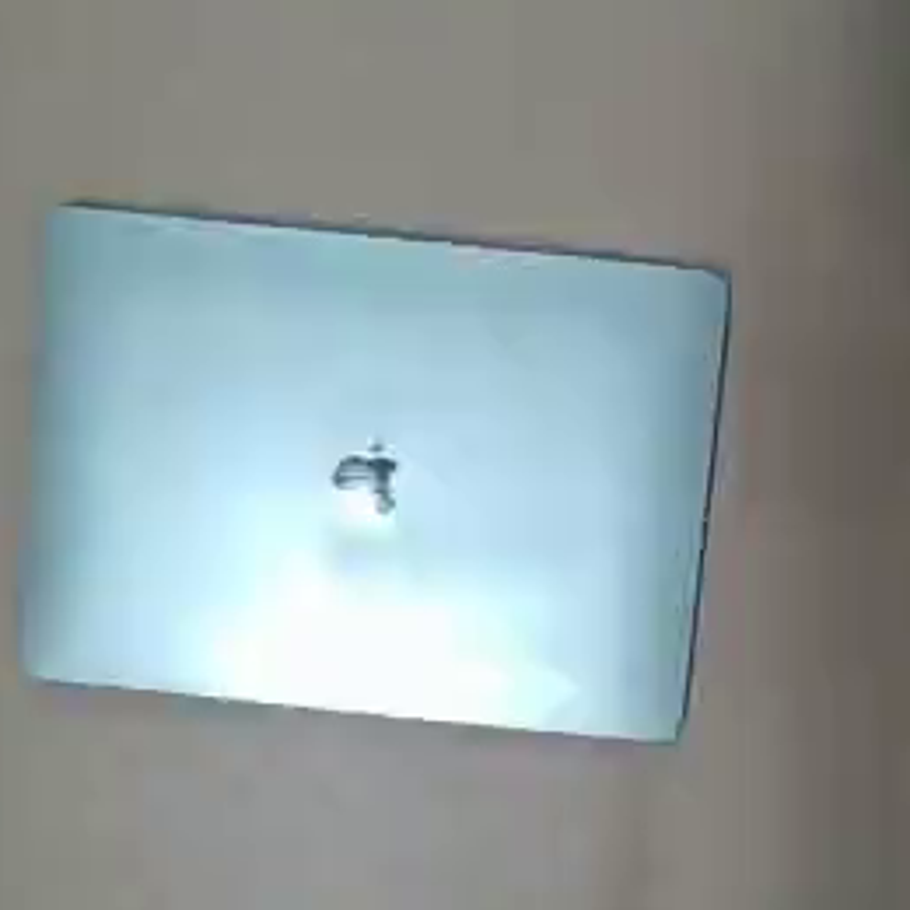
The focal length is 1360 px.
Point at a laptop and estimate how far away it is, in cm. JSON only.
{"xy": [355, 470], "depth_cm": 61.3}
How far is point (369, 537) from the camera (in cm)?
61.6
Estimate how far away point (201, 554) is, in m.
0.616
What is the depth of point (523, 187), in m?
0.603
